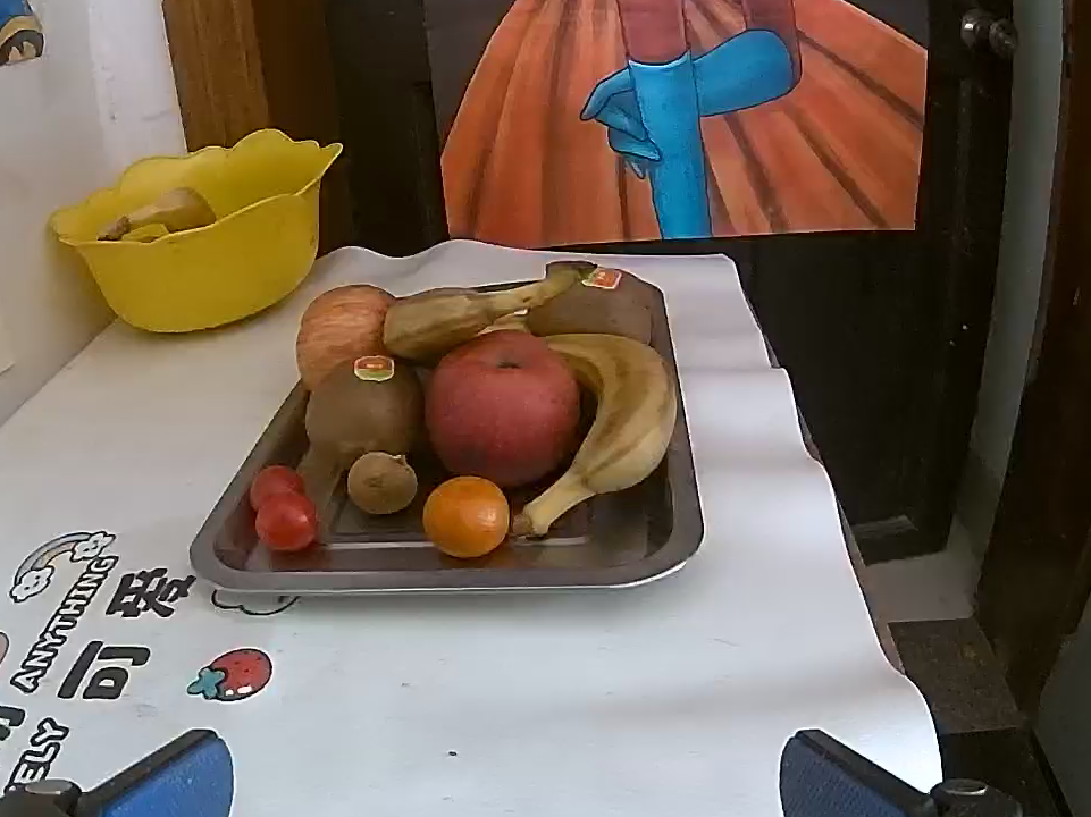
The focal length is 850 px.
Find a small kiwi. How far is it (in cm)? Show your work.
Position in the image: (380, 481)
Edge pixels: (346, 483), (417, 483)
Apparent size = 417 - 346 = 71 px
Actual size ≈ 3.0 cm
Depth = focal length × actual size / apparent size = 850 × 3.0 / 71 = 35.9 cm
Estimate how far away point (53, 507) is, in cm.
40.5
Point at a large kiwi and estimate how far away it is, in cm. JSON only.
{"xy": [363, 411], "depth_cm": 37.2}
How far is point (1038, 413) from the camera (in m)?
0.930
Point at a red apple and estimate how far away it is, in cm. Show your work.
Position in the image: (503, 407)
Edge pixels: (426, 410), (581, 410)
Apparent size = 581 - 426 = 155 px
Actual size ≈ 6.7 cm
Depth = focal length × actual size / apparent size = 850 × 6.7 / 155 = 36.7 cm
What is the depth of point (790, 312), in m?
1.020
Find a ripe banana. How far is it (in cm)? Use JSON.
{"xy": [617, 434], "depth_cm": 33.3}
